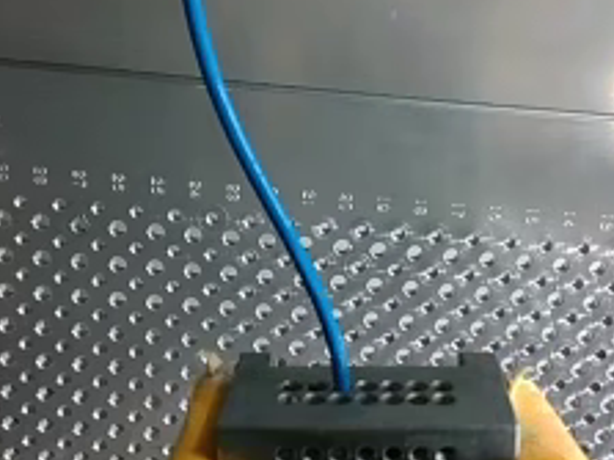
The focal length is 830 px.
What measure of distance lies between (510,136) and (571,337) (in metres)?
0.118

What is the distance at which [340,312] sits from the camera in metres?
0.456

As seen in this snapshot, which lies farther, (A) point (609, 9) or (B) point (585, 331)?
(B) point (585, 331)

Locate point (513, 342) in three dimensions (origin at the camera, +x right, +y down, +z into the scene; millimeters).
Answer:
(115, 63, 455)

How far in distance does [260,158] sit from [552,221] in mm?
158

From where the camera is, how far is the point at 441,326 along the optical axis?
458mm

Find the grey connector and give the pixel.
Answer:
(364, 398)

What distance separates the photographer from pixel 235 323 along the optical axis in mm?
460

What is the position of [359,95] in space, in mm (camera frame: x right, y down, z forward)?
(27, -69, 428)

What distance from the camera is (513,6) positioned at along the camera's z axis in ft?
1.357

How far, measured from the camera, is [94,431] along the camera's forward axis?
479 millimetres

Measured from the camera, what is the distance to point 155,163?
1.448ft

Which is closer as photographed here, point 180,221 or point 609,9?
point 609,9

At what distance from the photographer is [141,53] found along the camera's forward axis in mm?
428

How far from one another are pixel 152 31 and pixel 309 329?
17.5 cm

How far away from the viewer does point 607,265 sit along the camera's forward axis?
17.39 inches

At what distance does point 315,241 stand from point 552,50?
0.507 ft

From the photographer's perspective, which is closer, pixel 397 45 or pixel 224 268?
pixel 397 45
